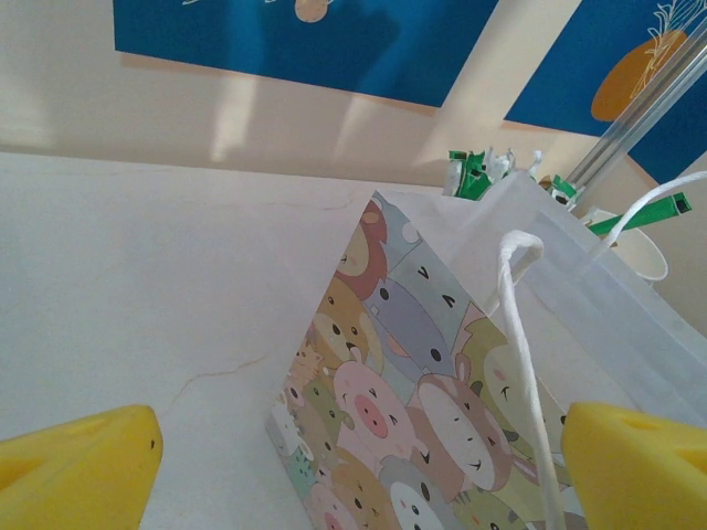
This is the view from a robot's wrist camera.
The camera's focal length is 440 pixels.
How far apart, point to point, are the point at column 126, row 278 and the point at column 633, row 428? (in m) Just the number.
0.435

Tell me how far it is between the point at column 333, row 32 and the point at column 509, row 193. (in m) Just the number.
0.353

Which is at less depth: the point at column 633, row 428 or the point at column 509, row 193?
point at column 633, row 428

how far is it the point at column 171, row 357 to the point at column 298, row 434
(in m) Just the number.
0.143

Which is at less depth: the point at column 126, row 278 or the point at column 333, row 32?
point at column 126, row 278

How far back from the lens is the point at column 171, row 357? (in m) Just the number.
0.383

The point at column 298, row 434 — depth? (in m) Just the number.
0.321

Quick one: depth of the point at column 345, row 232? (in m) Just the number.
0.574

